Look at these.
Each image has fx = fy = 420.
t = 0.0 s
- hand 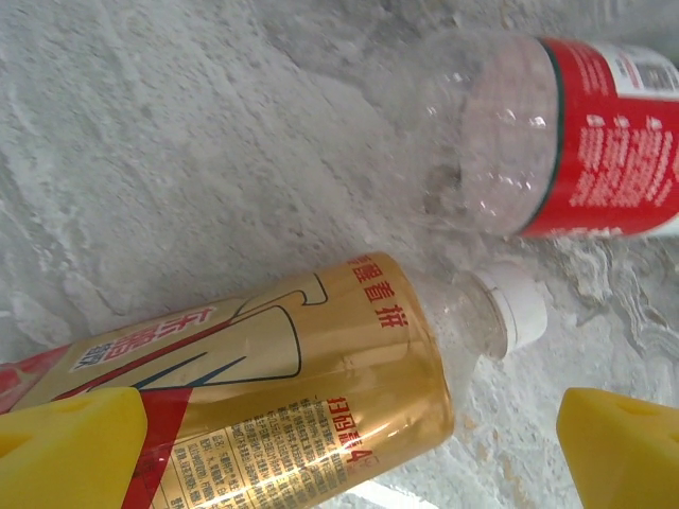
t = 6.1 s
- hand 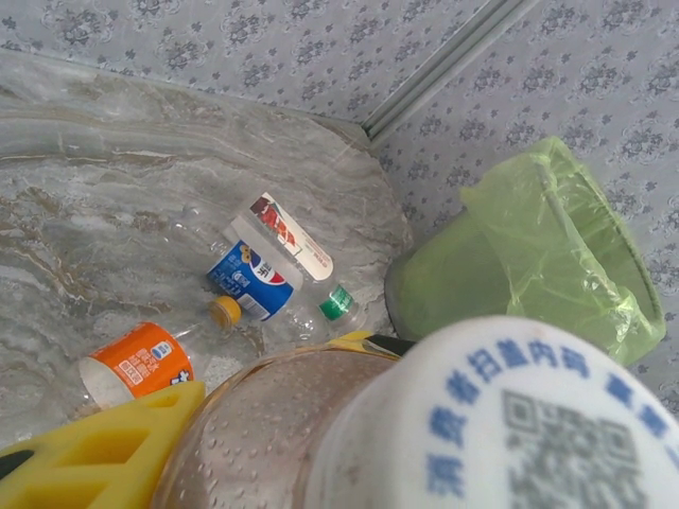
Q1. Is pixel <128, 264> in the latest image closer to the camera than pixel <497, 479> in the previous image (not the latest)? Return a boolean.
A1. False

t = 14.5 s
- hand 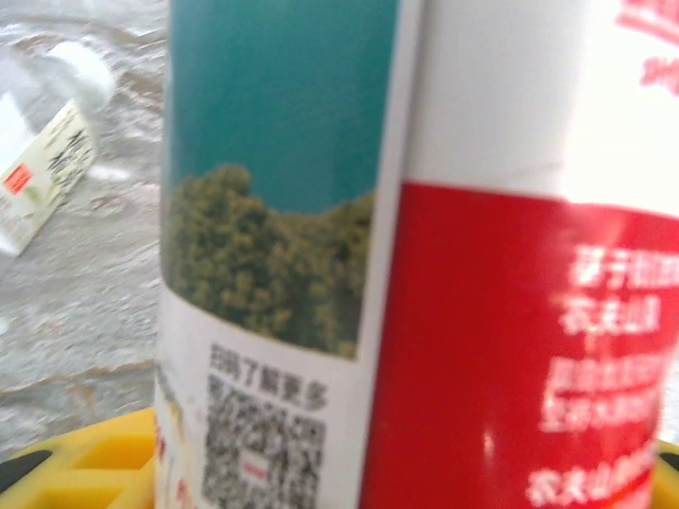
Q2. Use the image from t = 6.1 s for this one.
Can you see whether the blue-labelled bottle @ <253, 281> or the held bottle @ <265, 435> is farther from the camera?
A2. The blue-labelled bottle

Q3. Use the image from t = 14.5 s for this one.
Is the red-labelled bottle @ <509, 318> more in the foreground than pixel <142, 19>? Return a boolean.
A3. True

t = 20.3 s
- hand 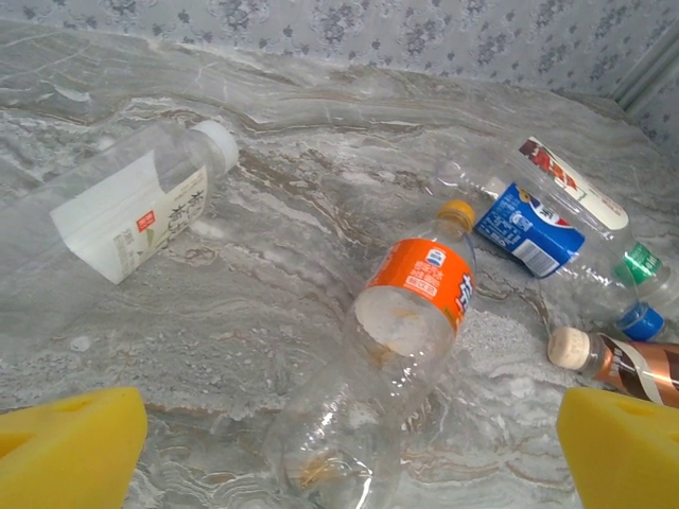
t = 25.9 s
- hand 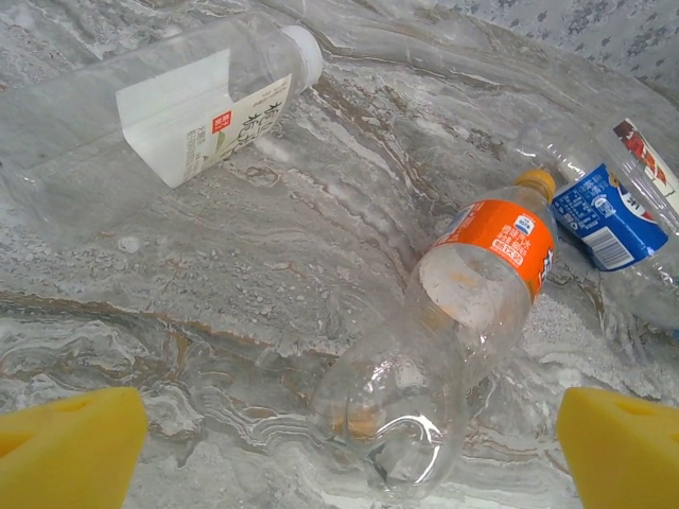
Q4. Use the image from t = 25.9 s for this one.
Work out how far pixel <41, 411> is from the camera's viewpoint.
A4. 7.7 centimeters

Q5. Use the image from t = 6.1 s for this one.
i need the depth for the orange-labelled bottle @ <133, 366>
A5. 29.6 centimeters

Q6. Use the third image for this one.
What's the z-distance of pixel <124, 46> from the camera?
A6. 33.5 centimeters

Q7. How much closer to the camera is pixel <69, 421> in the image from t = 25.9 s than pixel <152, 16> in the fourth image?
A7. 36.7 centimeters

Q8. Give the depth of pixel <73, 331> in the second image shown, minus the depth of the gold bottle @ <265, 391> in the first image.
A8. 24.1 centimeters

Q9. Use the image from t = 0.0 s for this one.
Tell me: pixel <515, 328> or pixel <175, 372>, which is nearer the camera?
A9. Pixel <175, 372>

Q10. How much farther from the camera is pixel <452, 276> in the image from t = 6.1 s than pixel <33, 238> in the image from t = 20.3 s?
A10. 28.1 centimeters

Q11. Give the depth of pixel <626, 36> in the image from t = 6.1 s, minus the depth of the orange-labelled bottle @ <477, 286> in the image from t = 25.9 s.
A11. 36.2 centimeters

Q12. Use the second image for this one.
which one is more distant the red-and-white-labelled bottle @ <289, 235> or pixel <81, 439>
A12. The red-and-white-labelled bottle @ <289, 235>

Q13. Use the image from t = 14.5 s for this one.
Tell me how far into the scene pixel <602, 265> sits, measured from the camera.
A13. 4.5 centimeters

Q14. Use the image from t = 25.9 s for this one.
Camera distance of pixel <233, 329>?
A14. 22.8 centimeters

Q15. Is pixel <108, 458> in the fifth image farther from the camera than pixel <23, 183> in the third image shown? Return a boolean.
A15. False

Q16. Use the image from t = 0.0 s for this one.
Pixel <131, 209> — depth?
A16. 15.0 centimeters

